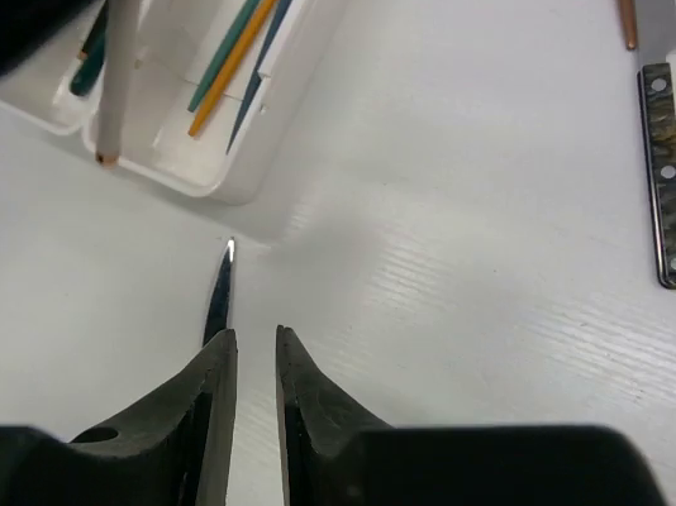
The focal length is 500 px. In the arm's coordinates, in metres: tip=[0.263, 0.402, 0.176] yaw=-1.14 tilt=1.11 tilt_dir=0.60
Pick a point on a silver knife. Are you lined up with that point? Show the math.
Silver knife: pixel (655, 3)
Spot straight below the gripper: (345, 359)
Gap right in the image ≈ 0.172 m
Gap up in the image ≈ 0.180 m
Image right, in the arm's axes = (cos(yaw), sin(yaw)) = (cos(-1.14), sin(-1.14)) = (0.418, -0.909)
Image up, in the arm's axes = (-sin(yaw), cos(yaw)) = (0.909, 0.418)
Move = gap right · image right + gap up · image up = 0.172 · (0.418, -0.909) + 0.180 · (0.909, 0.418) = (0.236, -0.081) m
Goal = tip + move = (0.263, 0.402) + (0.236, -0.081) = (0.499, 0.321) m
Length of the move = √(0.236² + (-0.081)²) = 0.250 m
Lined up (within 0.02 m)? 0.250 ≥ 0.02, so no
